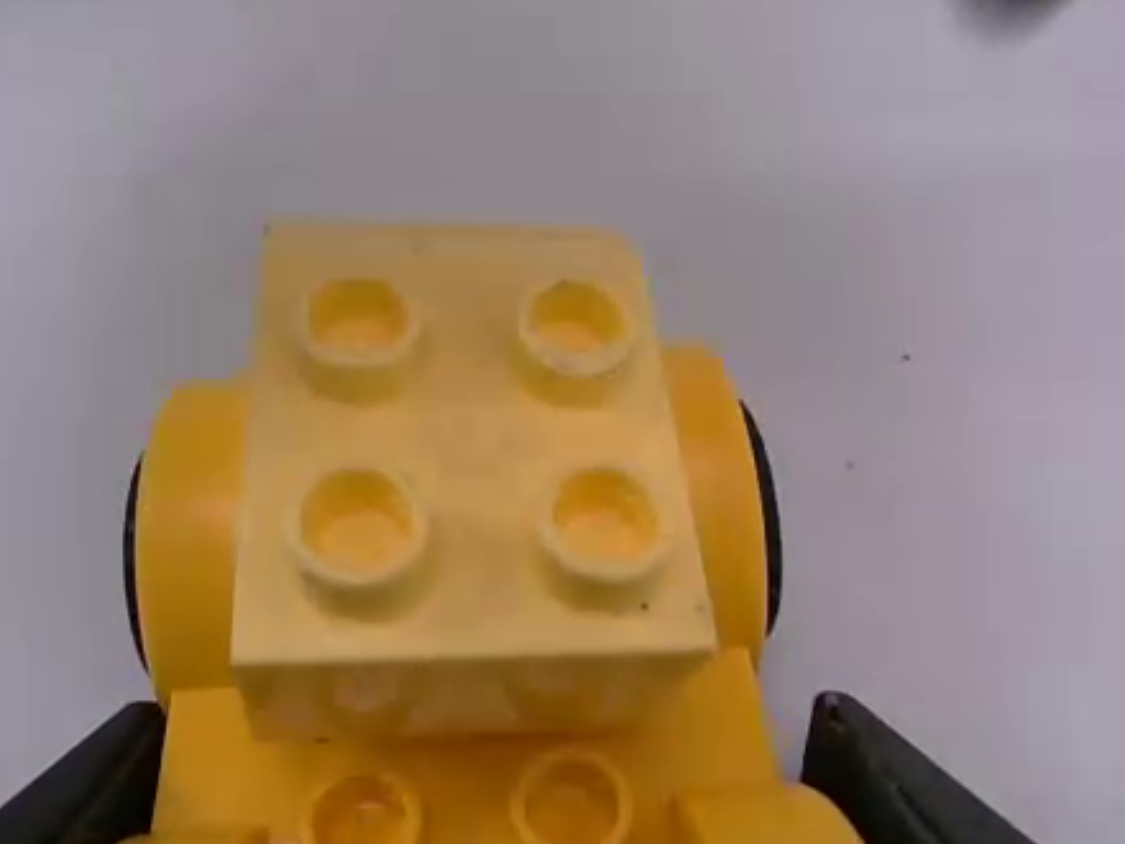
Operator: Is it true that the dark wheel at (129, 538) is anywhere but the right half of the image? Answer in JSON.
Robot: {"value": "yes"}
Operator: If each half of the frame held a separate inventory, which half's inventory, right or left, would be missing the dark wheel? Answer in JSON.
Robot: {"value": "right"}
